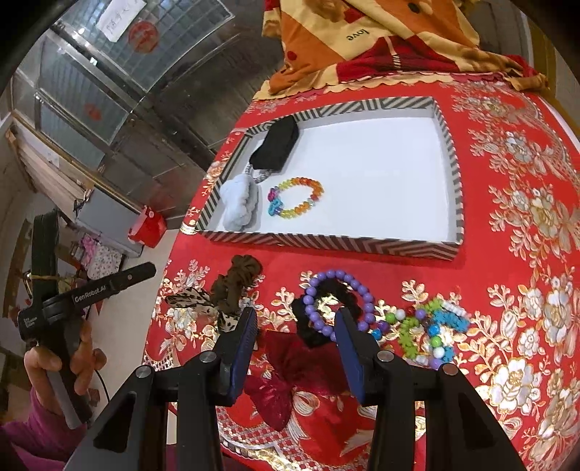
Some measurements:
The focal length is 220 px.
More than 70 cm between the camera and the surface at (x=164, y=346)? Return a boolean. false
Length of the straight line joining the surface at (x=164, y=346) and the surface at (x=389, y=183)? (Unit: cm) 39.6 cm
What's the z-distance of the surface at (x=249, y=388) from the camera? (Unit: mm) Close to 188 mm.
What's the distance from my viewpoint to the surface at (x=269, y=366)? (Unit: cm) Its depth is about 20.9 cm.
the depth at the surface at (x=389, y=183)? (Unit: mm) The depth is 224 mm.
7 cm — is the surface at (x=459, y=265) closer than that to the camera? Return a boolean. false
